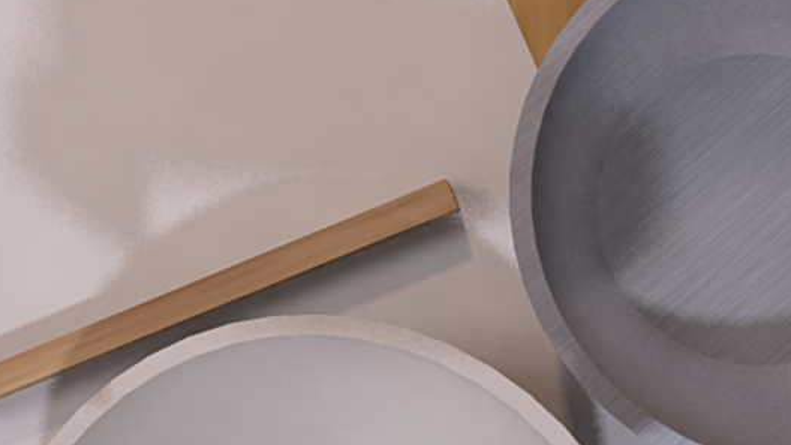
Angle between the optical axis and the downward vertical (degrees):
9
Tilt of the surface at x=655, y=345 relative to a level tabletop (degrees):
48
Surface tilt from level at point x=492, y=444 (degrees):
44
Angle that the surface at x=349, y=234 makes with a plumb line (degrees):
90
